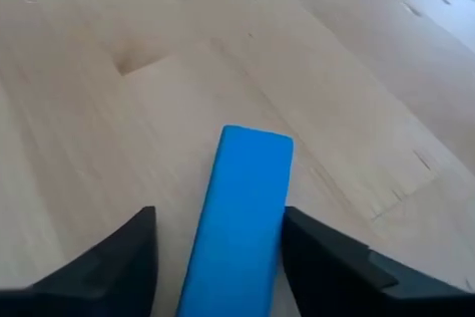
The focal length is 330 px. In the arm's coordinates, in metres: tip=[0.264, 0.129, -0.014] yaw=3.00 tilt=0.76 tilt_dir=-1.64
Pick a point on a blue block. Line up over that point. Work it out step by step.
Blue block: at (243, 224)
Where the gripper would land: (224, 223)
Offset right in the image ≈ 0.005 m
Offset up in the image ≈ -0.004 m
Image right, in the arm's axes = (cos(yaw), sin(yaw)) = (cos(3.00), sin(3.00)) = (-0.990, 0.141)
Image up, in the arm's axes = (-sin(yaw), cos(yaw)) = (-0.141, -0.990)
Move = offset right · image right + offset up · image up = 0.005 · (-0.990, 0.141) + (-0.004) · (-0.141, -0.990) = (-0.004, 0.005) m
Goal = tip + move = (0.264, 0.129) + (-0.004, 0.005) = (0.260, 0.134) m
Length of the move = √((-0.004)² + 0.005²) = 0.006 m
Lined up before moving (within 0.02 m)? 0.006 < 0.02, so yes
